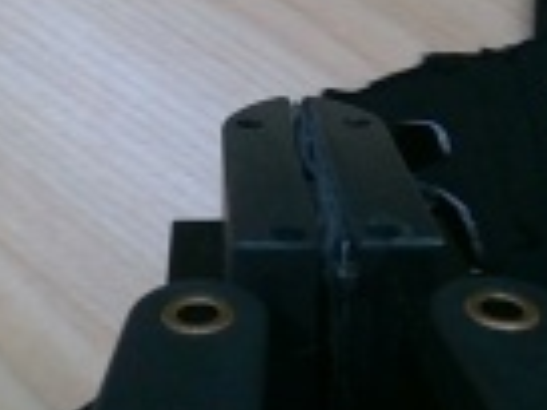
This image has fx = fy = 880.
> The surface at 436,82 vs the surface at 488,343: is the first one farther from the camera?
Yep.
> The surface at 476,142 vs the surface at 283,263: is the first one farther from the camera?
Yep.
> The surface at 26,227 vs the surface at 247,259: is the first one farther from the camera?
Yep.
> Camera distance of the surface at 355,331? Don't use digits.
Seventy-eight millimetres.
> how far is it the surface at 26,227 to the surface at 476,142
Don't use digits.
Ninety millimetres.
